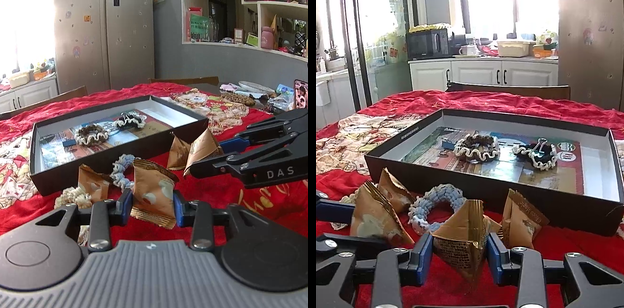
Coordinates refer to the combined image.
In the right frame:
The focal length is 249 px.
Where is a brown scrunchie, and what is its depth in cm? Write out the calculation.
Location: (478, 148)
Opposite edges: (453, 150), (499, 146)
Span in pixels = √((499 - 453)² + (150 - 146)²) = 46 px
True span ≈ 6.9 cm
Depth = focal length · true span / span in pixels = 249 · 6.9 / 46 = 37.4 cm
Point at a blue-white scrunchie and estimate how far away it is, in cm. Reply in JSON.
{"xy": [435, 201], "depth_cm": 26.8}
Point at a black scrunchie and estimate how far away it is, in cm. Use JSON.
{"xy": [538, 155], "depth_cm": 32.1}
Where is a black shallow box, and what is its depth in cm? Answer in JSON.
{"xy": [547, 205], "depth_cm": 22.8}
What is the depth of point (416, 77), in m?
2.17
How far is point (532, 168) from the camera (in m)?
0.33
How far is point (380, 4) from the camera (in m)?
1.79
